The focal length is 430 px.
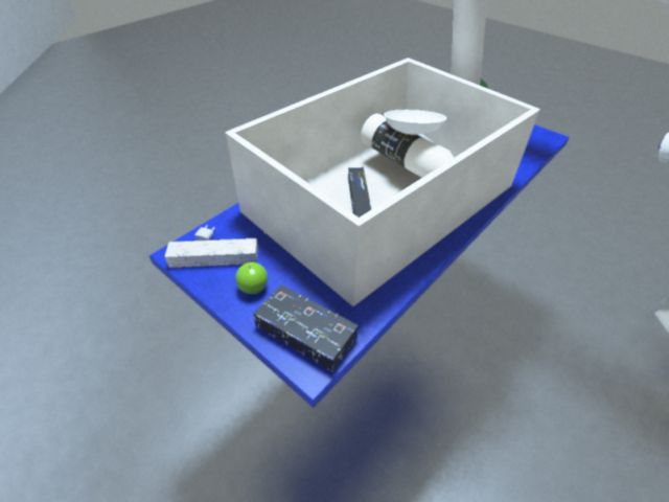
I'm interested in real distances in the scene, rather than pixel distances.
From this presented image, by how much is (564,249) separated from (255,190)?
193.6 centimetres

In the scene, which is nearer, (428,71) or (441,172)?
(441,172)

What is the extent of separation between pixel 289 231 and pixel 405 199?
0.895ft

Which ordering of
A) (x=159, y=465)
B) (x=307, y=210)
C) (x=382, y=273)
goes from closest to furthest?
1. (x=307, y=210)
2. (x=382, y=273)
3. (x=159, y=465)

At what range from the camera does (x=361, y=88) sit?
1.116 meters

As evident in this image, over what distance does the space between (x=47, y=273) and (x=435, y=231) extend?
2.021m

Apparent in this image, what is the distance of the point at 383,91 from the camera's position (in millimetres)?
1185

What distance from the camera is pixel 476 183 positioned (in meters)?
0.972

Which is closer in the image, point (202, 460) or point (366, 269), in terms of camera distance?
point (366, 269)

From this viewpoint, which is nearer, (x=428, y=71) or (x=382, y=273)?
(x=382, y=273)

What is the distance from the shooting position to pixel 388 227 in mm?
788

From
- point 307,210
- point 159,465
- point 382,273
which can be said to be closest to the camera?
point 307,210

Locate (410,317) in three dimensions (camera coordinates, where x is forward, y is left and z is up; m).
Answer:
(1.958, -0.346, -0.303)

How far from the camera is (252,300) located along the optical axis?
87.5 cm

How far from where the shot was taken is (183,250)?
0.925m

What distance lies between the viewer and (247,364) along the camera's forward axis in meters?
1.782

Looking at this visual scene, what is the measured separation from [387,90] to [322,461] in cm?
125.0

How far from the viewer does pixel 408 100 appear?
49.65 inches

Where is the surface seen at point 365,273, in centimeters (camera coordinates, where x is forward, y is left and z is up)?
(82.4, -5.9, -4.3)

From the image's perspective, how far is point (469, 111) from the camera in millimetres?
1126

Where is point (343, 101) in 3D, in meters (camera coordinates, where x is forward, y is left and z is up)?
(1.097, -0.023, 0.381)

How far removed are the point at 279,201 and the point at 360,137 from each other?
448mm

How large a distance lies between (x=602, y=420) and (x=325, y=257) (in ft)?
4.731
